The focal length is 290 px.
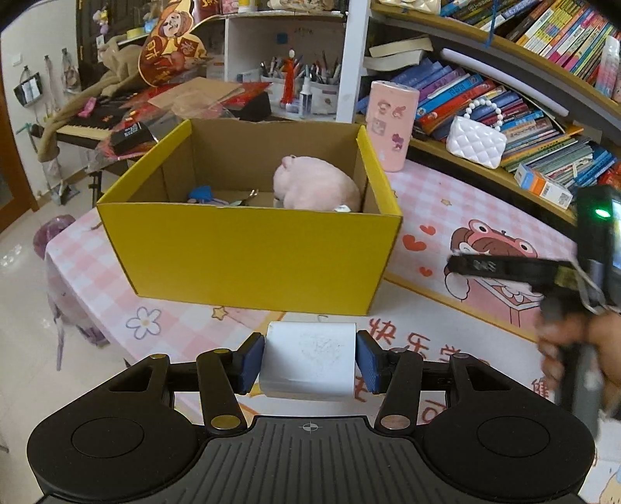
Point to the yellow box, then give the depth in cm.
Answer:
(248, 252), 21.4 cm

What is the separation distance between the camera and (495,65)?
1.376 ft

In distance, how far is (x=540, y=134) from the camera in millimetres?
436

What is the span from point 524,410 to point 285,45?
1.075 metres

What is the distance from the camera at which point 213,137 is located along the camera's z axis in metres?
0.344

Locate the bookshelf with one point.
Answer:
(505, 155)

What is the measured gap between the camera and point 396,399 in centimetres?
6.9

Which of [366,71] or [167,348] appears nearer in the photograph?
[167,348]

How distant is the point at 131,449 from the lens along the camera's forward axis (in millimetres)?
44

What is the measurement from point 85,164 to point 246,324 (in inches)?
105.02

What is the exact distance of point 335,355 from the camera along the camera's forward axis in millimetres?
133

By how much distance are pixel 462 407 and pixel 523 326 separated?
306 millimetres

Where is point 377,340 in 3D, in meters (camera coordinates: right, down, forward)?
(0.060, 0.067, 0.255)

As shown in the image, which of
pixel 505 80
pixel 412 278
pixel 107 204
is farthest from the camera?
pixel 505 80

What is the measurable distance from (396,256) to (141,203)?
0.909 feet

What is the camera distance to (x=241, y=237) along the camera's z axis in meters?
0.203

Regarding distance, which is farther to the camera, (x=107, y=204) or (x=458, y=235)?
(x=458, y=235)

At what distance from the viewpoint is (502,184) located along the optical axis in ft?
1.633

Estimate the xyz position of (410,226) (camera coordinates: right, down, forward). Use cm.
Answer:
(13.7, -5.7, 38.7)
